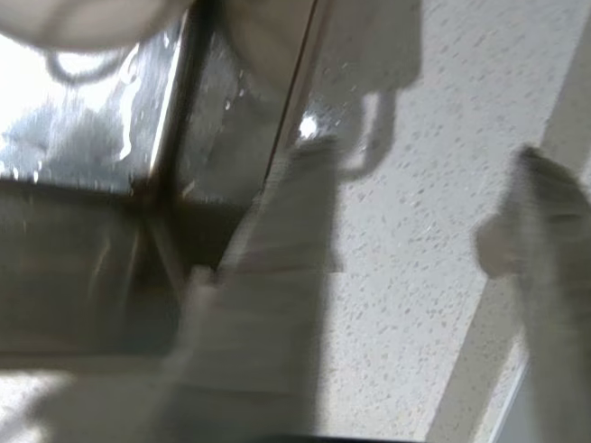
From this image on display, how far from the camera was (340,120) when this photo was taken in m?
0.28

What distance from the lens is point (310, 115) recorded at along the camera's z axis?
0.28 metres

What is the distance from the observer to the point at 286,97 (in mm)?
277

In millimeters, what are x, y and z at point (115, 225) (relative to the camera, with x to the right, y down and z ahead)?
(-133, 2, 460)

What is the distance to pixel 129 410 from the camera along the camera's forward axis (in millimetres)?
336

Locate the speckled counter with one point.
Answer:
(420, 78)

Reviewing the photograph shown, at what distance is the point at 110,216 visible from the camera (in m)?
0.47

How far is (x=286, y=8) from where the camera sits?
27.9 centimetres

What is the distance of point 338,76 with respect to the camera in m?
0.27

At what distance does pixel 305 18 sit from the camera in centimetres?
25.9
